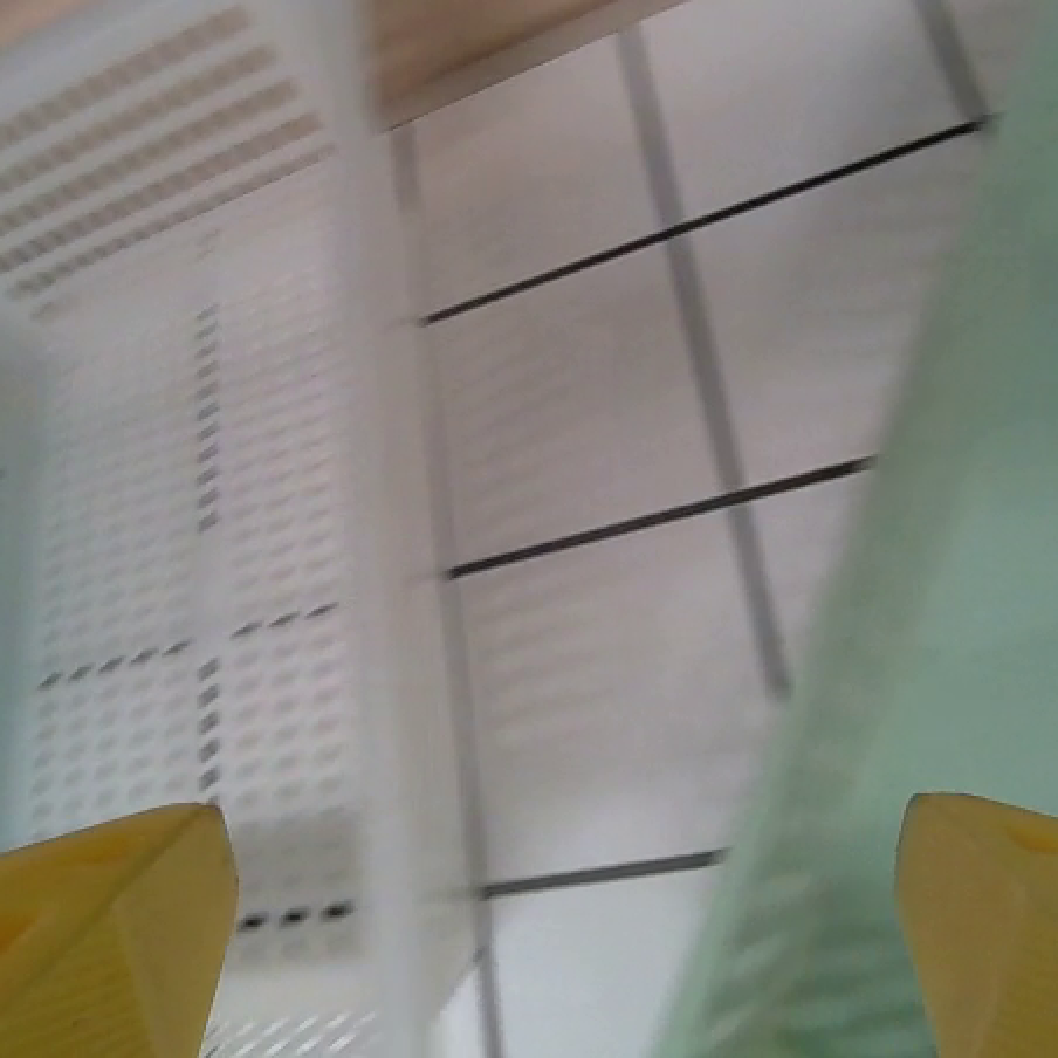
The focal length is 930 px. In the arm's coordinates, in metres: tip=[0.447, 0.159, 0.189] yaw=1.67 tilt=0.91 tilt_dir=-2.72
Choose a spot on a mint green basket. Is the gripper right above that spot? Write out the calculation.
Mint green basket: pixel (1054, 635)
Where the gripper would land: (813, 863)
Error right in the image ≈ 0.068 m
Error up in the image ≈ 0.053 m
Image right, in the arm's axes = (cos(yaw), sin(yaw)) = (cos(1.67), sin(1.67)) = (-0.099, 0.995)
Image up, in the arm's axes = (-sin(yaw), cos(yaw)) = (-0.995, -0.099)
Move = error right × image right + error up × image up = 0.068 × (-0.099, 0.995) + 0.053 × (-0.995, -0.099) = (-0.059, 0.062) m
Target = tip + move = (0.447, 0.159) + (-0.059, 0.062) = (0.388, 0.221) m
Length of the move = √((-0.059)² + 0.062²) = 0.086 m
Lined up (within 0.02 m)? 0.086 ≥ 0.02, so no
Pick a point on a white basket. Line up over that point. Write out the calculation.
White basket: pixel (113, 576)
Where the gripper would land: (813, 863)
Error right in the image ≈ -0.253 m
Error up in the image ≈ 0.111 m
Image right, in the arm's axes = (cos(yaw), sin(yaw)) = (cos(1.67), sin(1.67)) = (-0.099, 0.995)
Image up, in the arm's axes = (-sin(yaw), cos(yaw)) = (-0.995, -0.099)
Move = error right × image right + error up × image up = -0.253 × (-0.099, 0.995) + 0.111 × (-0.995, -0.099) = (-0.085, -0.263) m
Target = tip + move = (0.447, 0.159) + (-0.085, -0.263) = (0.362, -0.104) m
Length of the move = √((-0.085)² + (-0.263)²) = 0.276 m
Lined up before moving (within 0.02 m)? 0.276 ≥ 0.02, so no
